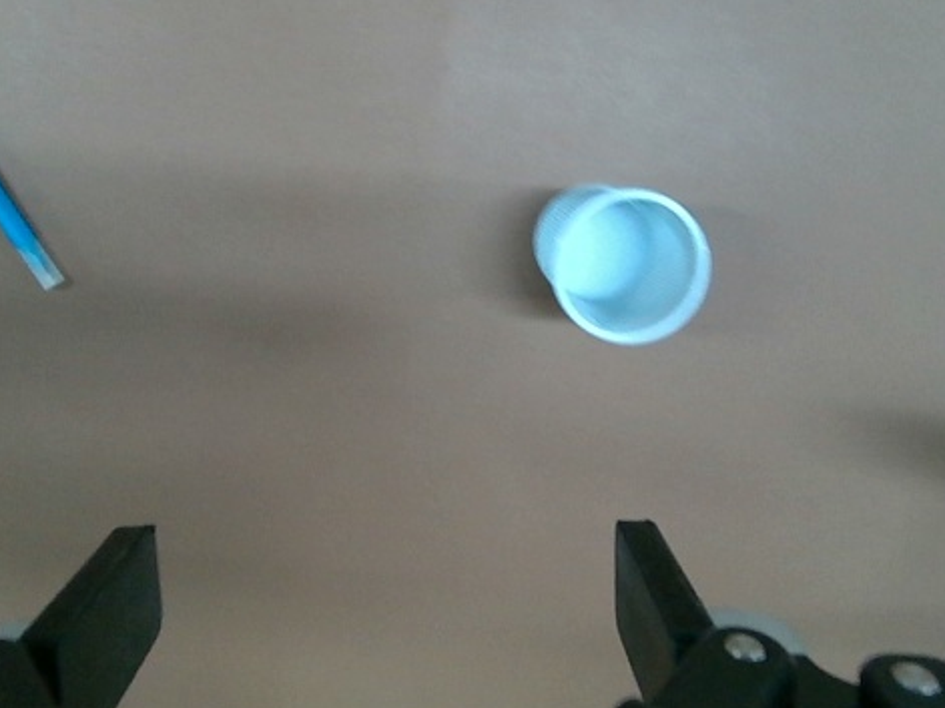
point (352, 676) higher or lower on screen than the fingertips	lower
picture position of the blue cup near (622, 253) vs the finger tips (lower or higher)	higher
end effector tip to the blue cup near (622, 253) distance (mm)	398
